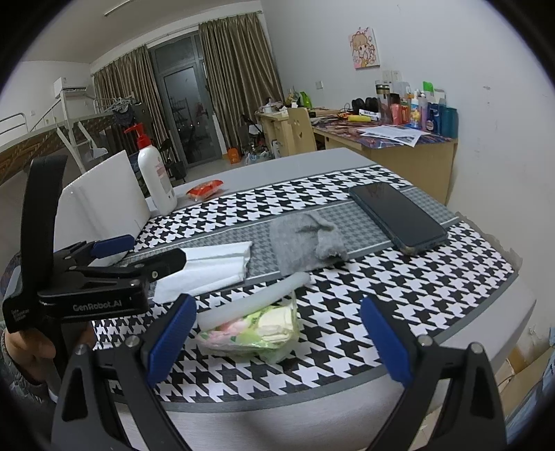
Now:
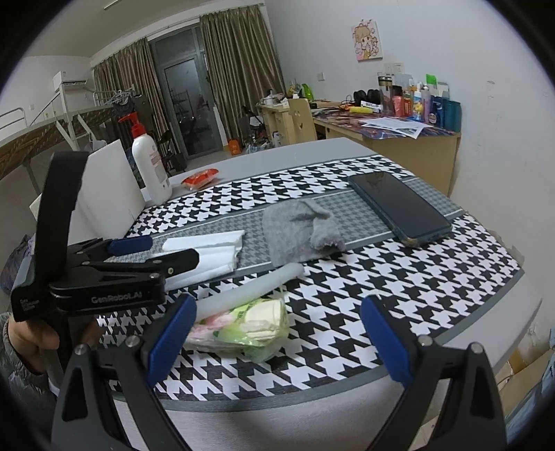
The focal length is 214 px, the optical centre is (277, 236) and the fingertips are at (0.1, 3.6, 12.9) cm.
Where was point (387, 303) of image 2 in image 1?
[387, 307]
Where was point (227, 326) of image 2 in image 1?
[243, 331]
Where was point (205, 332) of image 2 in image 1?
[221, 337]
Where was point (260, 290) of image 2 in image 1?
[270, 298]
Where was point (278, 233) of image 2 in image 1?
[285, 244]
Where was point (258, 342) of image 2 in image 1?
[274, 344]
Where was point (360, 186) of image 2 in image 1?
[360, 197]
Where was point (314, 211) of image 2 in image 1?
[318, 223]
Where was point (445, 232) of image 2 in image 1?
[441, 240]
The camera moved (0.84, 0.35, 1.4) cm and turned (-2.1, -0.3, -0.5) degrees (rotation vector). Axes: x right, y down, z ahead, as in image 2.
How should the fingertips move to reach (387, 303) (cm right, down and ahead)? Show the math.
In image 1: (387, 307)
Lens distortion: too large to triangulate
Depth ≈ 15.1 cm
Right of the camera ≈ 8.9 cm
Down from the camera ≈ 5.4 cm
Offset = (right, down, depth) - fingertips = (8.9, 5.4, 15.1) - (0.1, 3.6, 12.9) = (8.8, 1.8, 2.2) cm
Would the fingertips close on that exact spot? no
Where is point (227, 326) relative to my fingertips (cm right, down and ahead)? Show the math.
In image 1: (243, 331)
Lens distortion: small
Corrected for the turn = (243, 331) rotated by (2.1, 0.3, 0.5) degrees = (244, 321)
Shift in x = 244 - 227 = 17 px
Pixels from centre = 244 - 277 = -33 px
Depth = (focal length × move right - pixels from centre × move ahead) / shift = (214 × 0.84 - (-33) × 1.4) / 17 = (179.76 - (-46.2)) / 17 = 225.96 / 17 = 13.3 cm
Right of the camera ≈ -3.4 cm
Down from the camera ≈ 6.1 cm
Offset = (right, down, depth) - fingertips = (-3.4, 6.1, 13.3) - (0.1, 3.6, 12.9) = (-3.5, 2.5, 0.4) cm
Would the fingertips close on that exact spot? no
